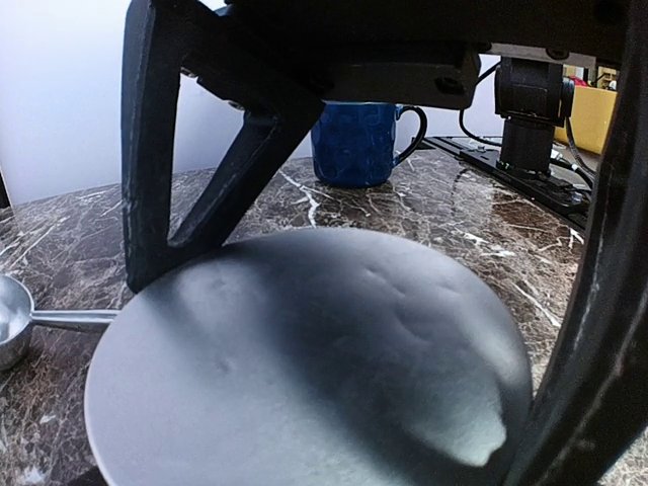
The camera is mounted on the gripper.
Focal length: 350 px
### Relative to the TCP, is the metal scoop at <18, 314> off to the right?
no

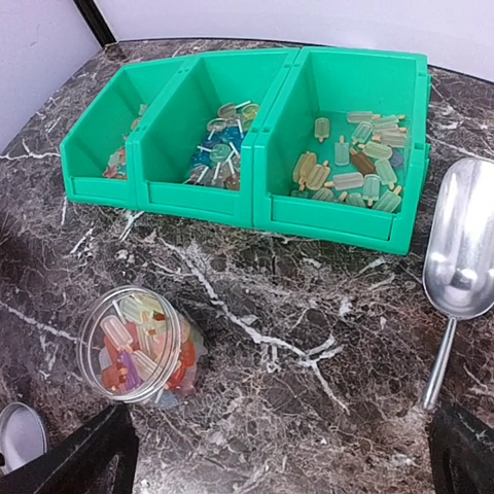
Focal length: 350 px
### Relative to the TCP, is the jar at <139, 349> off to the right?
no

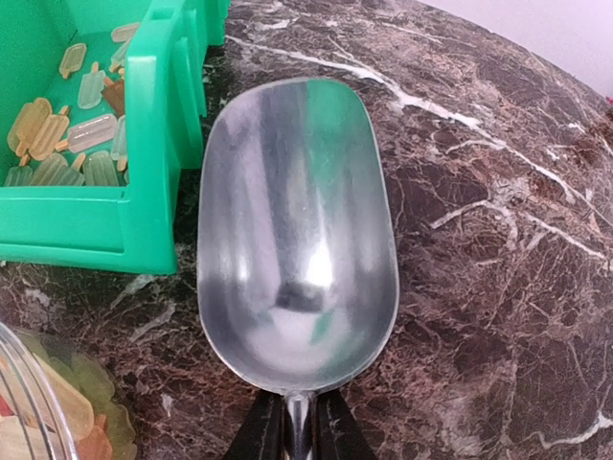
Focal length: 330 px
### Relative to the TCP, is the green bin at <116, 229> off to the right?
no

